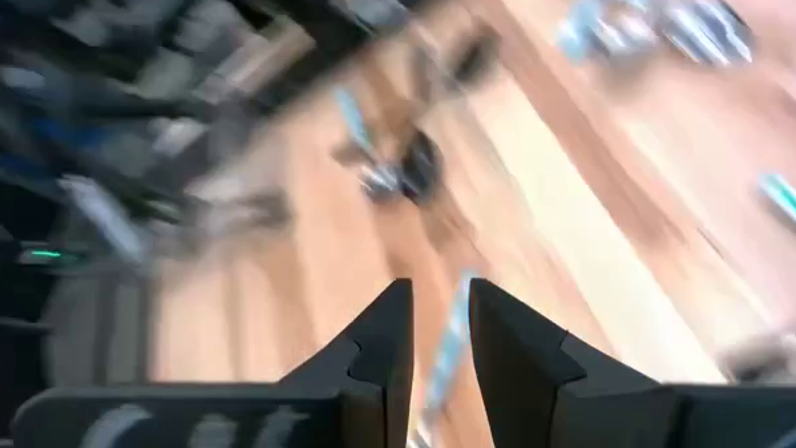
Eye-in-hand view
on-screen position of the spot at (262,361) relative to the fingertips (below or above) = below
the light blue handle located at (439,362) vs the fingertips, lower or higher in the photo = lower
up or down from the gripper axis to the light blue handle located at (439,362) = down
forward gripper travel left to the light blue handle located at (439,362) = 0.17m
